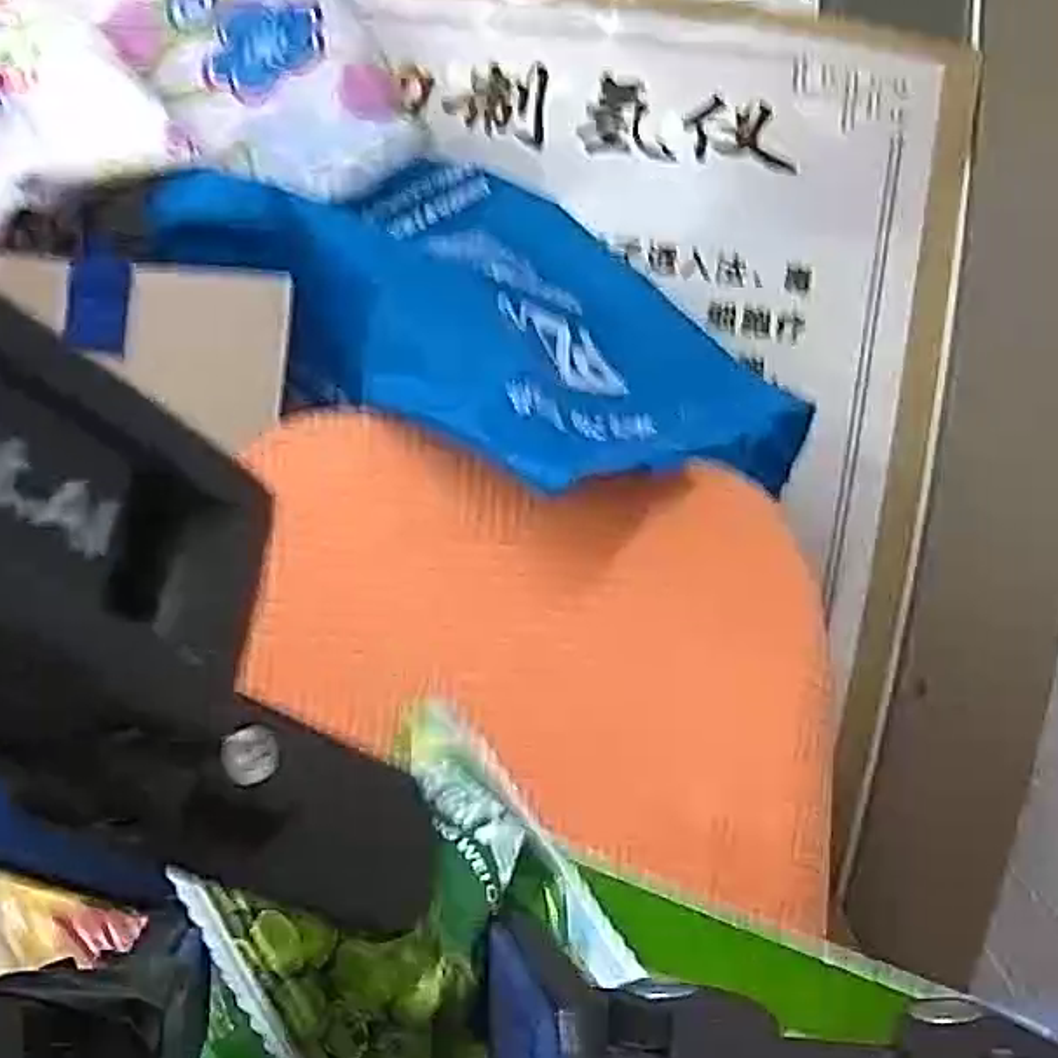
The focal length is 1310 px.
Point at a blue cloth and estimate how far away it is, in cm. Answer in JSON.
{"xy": [455, 300], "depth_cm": 67.7}
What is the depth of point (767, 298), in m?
0.901
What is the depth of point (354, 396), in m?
0.701
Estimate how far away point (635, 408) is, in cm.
73.7
